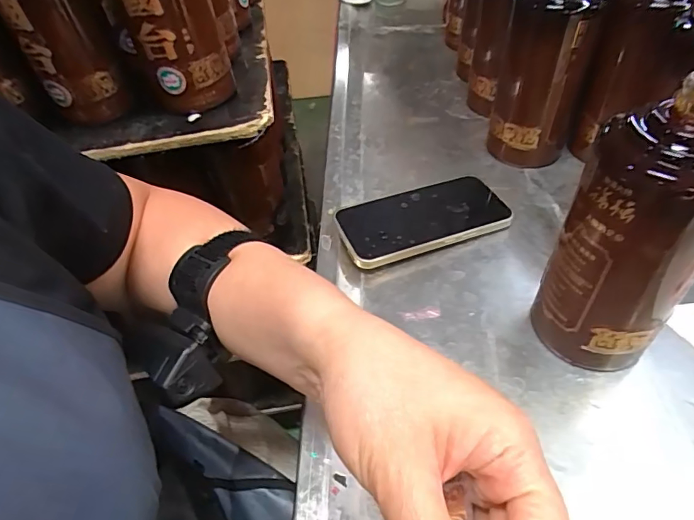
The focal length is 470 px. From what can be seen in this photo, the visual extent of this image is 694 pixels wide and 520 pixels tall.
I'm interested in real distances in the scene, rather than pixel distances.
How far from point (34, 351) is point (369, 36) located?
69.2 centimetres

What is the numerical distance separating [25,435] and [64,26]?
1.289ft

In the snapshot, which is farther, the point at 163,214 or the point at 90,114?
the point at 90,114

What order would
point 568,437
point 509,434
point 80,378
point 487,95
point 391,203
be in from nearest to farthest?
1. point 509,434
2. point 80,378
3. point 568,437
4. point 391,203
5. point 487,95

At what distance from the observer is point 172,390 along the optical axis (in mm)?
264

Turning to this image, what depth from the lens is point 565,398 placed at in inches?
12.58

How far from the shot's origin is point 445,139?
0.55m

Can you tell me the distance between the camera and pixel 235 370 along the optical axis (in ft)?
2.56

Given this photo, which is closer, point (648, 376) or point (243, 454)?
point (648, 376)

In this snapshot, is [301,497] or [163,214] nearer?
[301,497]

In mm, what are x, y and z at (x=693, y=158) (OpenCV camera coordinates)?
(167, -49, 225)

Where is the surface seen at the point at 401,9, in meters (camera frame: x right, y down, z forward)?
(0.095, -0.438, 0.817)

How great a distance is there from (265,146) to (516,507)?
0.45 meters

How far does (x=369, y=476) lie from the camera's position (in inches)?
6.81

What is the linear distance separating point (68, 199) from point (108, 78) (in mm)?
264

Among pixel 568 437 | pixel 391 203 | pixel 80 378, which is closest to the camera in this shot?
pixel 80 378

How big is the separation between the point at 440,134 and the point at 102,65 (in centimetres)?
36.1

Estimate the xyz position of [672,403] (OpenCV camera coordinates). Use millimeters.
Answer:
(216, 95, 311)

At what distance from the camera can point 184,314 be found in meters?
0.30

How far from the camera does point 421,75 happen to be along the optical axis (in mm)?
651

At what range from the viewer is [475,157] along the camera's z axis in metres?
0.52

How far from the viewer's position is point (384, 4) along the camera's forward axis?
825 millimetres

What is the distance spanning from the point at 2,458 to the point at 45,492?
2.0cm
